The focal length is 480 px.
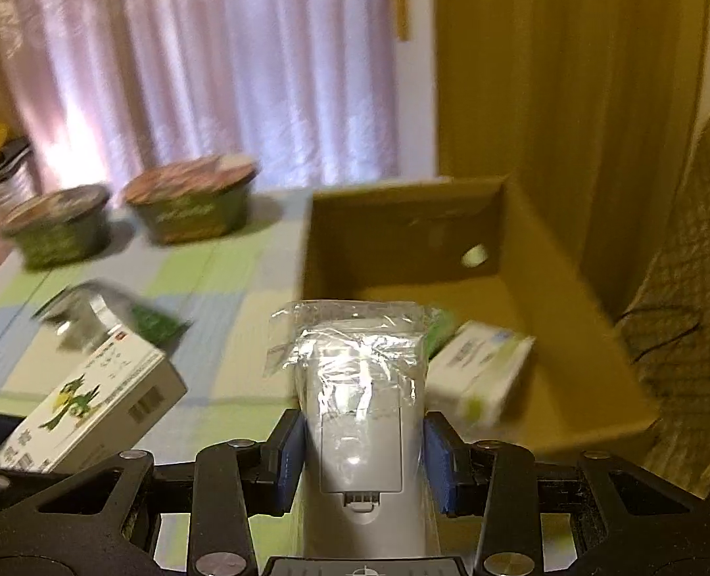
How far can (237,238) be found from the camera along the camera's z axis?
0.701 meters

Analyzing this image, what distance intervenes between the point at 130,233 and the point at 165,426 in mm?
428

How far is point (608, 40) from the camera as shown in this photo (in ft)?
2.132

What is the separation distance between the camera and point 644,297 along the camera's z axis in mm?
827

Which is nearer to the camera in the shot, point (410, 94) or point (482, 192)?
point (482, 192)

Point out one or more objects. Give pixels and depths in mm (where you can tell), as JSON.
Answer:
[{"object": "cardboard box", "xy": [405, 238], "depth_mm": 532}, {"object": "white-green carton", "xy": [486, 370], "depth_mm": 396}, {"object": "parrot box", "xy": [95, 410], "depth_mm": 181}, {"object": "clear plastic bag", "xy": [359, 395]}]

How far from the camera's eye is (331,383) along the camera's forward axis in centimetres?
14.2

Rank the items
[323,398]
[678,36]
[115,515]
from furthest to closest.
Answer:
[678,36] > [323,398] > [115,515]

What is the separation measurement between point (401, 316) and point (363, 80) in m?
1.497

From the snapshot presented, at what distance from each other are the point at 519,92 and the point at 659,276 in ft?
1.371

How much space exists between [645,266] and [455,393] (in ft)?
2.559

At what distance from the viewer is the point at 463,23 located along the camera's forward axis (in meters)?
0.651

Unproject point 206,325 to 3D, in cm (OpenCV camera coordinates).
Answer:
(-17.1, 4.2, 54.9)

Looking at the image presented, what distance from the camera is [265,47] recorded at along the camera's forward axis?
1.435 m

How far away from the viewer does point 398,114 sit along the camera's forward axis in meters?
1.546

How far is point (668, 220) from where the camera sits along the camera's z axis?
0.841 metres

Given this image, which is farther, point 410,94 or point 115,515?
point 410,94

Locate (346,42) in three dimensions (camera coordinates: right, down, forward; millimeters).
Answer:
(-30, -773, 1414)
